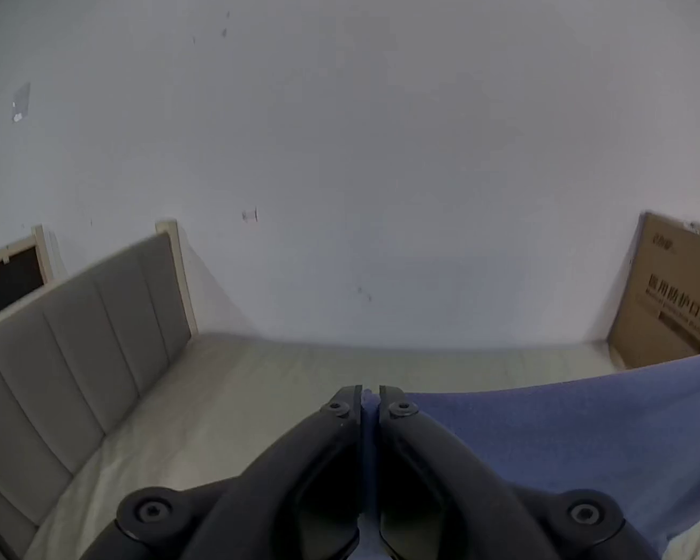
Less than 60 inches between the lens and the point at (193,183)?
Yes.
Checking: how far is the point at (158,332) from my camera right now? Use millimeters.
Around 788 millimeters.
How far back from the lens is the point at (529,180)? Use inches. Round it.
Around 28 inches.
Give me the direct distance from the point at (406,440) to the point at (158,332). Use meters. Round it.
Around 0.93 meters.
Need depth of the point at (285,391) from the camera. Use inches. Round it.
Around 29 inches.
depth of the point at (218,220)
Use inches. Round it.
Around 33 inches.
